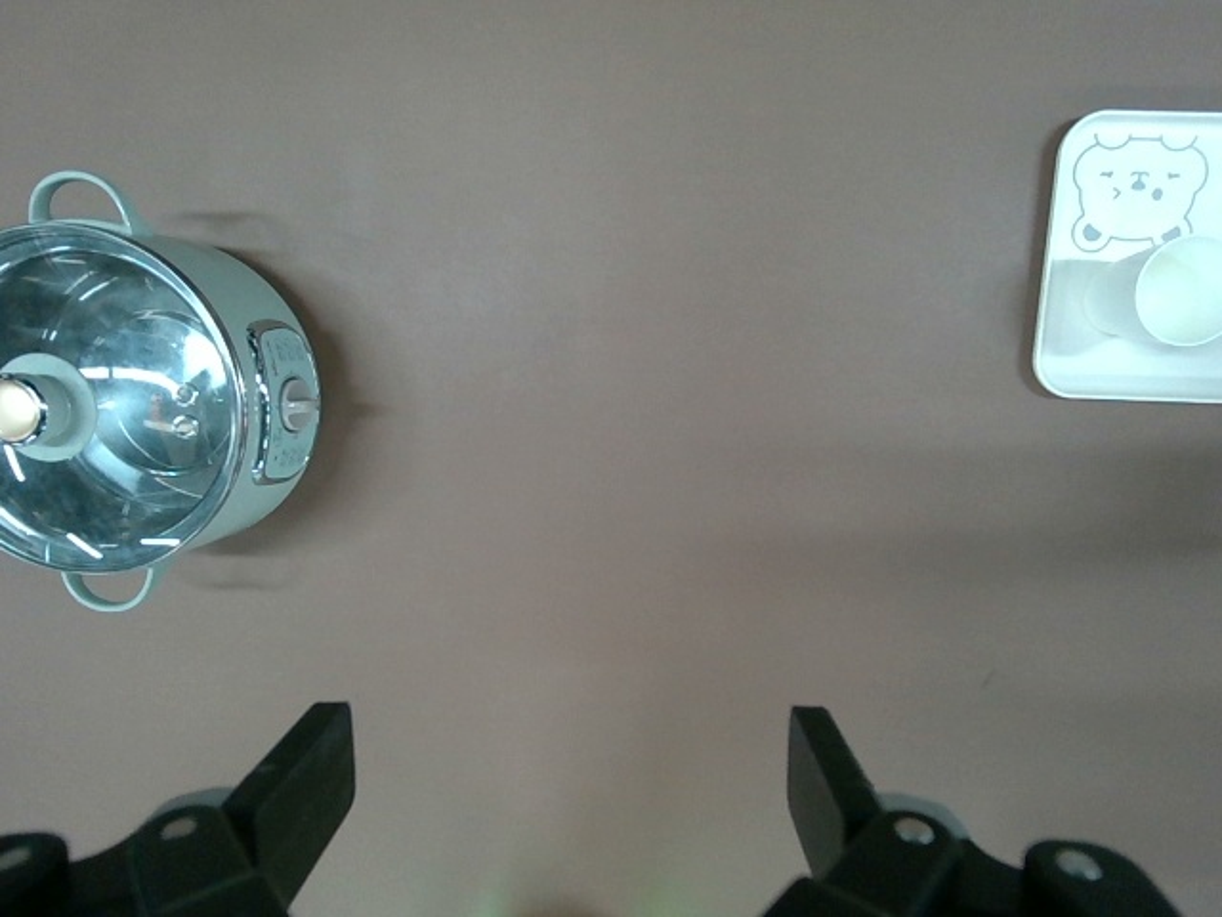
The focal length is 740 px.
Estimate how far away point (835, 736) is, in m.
0.134
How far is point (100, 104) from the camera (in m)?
0.606
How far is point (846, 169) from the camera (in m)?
0.590
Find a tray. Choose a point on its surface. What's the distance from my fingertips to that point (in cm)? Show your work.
Where the fingertips would meet: pixel (570, 746), depth ≈ 16.4 cm
Tray: pixel (1146, 365), depth ≈ 59.6 cm
Ahead = object depth - fingertip depth = 59.6 - 16.4 = 43.2 cm
Right of the fingertips ≈ 44.1 cm
Down from the fingertips ≈ -14.4 cm
Straight-line distance = √(ahead² + right² + down²) = √(43.2² + 44.1² + (-14.4)²) = 63.4 cm
